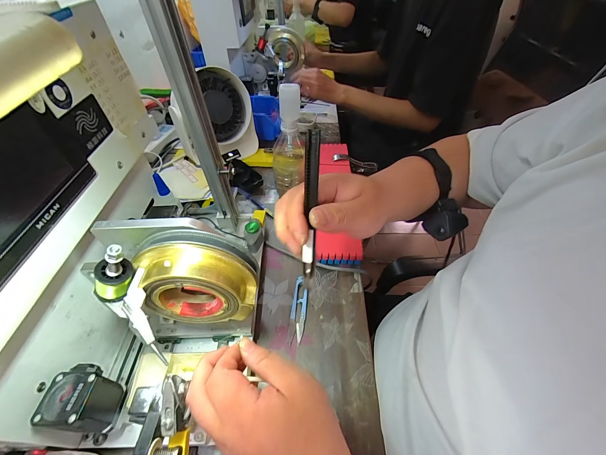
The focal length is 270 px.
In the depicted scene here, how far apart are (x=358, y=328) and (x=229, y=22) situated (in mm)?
739

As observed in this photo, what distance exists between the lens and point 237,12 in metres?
0.660

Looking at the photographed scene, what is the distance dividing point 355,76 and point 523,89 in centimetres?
53.9

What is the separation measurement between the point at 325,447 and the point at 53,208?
28.3cm

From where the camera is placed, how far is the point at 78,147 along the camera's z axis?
0.810 ft

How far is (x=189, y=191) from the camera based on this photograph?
1.750ft

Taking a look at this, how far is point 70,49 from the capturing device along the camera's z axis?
9.5 centimetres

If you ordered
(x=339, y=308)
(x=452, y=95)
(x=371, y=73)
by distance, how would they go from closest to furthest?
(x=339, y=308) < (x=452, y=95) < (x=371, y=73)

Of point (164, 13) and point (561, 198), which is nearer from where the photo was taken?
point (561, 198)

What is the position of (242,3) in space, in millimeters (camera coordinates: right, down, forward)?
(-156, -582, 691)

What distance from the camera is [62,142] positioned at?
0.233 m

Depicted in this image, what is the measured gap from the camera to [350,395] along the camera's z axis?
329 mm

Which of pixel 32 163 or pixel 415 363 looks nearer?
pixel 32 163

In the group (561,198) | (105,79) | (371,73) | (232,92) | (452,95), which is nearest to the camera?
(561,198)

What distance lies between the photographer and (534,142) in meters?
0.248

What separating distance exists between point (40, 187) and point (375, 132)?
85.7cm

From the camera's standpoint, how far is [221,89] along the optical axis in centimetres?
58.0

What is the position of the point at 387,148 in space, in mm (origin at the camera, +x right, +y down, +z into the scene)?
(286, -267, 901)

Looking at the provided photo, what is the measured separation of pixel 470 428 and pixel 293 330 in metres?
0.226

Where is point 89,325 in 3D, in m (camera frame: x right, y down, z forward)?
(-0.244, 0.112, 0.304)

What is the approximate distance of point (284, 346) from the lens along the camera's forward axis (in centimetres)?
37.1

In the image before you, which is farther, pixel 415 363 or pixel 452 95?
pixel 452 95

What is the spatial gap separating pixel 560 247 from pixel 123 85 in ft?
1.543
